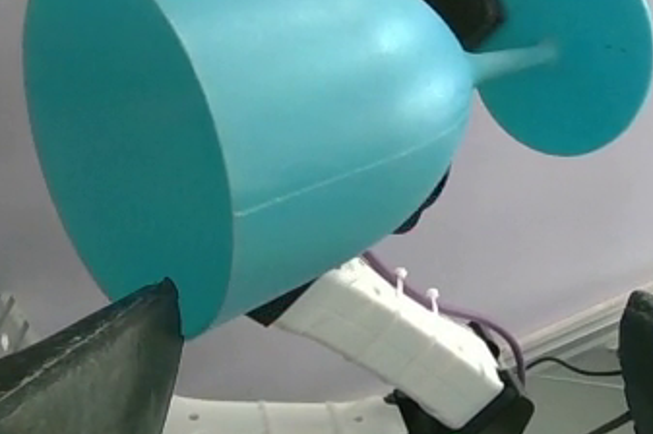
Forward distance along the gripper's axis, fingertips to the bowl at [264, 126]?
Answer: 1.5 cm
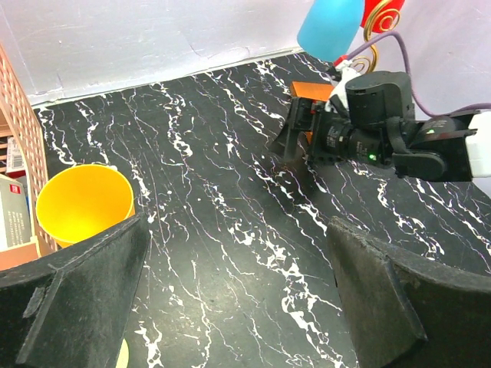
Forward distance along the gripper's axis, fingertips to the yellow cup?
Answer: 11.1 cm
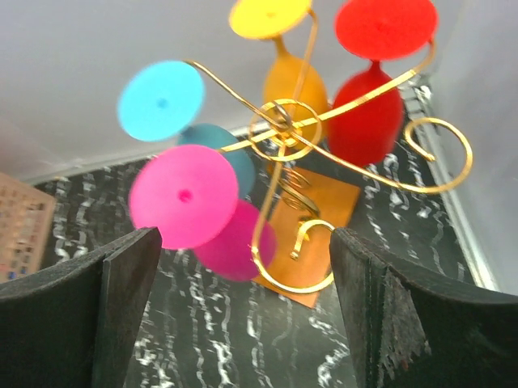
Forward distance along the gripper's axis, fingertips to the gold curls at [282, 129]?
Answer: 11.3 cm
